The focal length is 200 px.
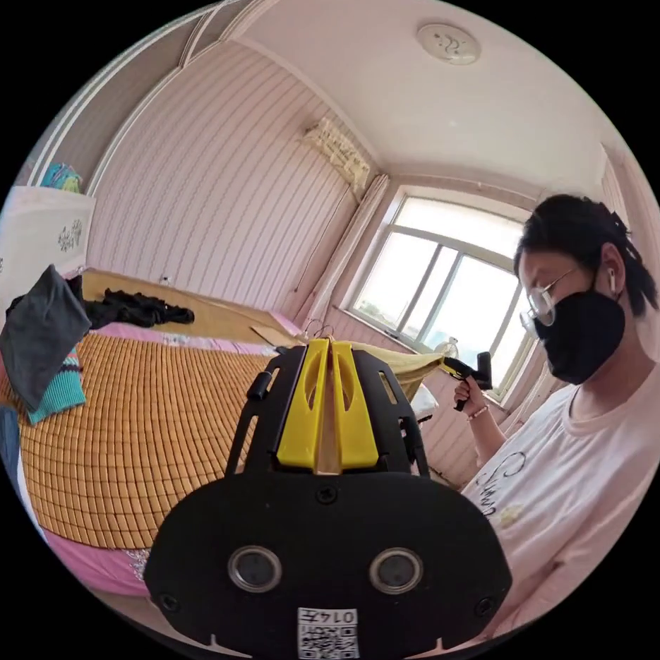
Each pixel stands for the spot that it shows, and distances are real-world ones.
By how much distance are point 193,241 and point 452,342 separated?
278.7 cm

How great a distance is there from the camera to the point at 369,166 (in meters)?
2.22

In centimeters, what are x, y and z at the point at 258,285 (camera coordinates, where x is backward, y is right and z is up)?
(-217.2, -81.8, 51.4)

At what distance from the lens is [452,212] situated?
6.745 ft

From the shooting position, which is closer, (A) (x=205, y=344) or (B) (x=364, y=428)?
(B) (x=364, y=428)

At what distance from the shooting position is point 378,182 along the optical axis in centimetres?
240.6

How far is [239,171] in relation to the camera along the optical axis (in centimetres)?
142.7

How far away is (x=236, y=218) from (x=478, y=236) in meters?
2.69

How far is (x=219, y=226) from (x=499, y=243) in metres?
2.98

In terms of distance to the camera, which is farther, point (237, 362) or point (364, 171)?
point (364, 171)

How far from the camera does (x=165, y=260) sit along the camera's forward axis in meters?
1.37

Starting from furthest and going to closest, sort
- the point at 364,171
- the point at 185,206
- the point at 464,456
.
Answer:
the point at 364,171
the point at 464,456
the point at 185,206

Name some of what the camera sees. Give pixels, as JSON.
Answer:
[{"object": "pale yellow short-sleeve shirt", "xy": [402, 361]}]

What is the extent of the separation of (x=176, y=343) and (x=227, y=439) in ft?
2.11

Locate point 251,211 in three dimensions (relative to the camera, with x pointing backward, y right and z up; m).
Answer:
(-1.728, -0.796, 1.206)

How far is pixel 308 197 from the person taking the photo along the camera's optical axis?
2.04m

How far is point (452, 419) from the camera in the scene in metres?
1.74

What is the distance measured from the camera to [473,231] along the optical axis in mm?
1866
